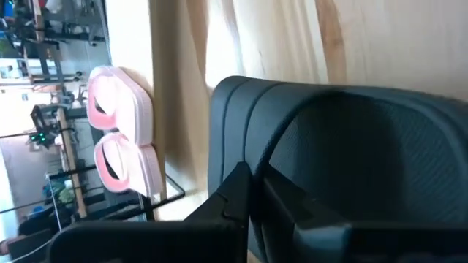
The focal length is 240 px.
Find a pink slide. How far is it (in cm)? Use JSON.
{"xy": [121, 97], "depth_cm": 38.7}
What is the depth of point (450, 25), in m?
0.13
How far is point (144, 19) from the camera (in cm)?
32.8
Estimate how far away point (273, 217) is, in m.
0.07
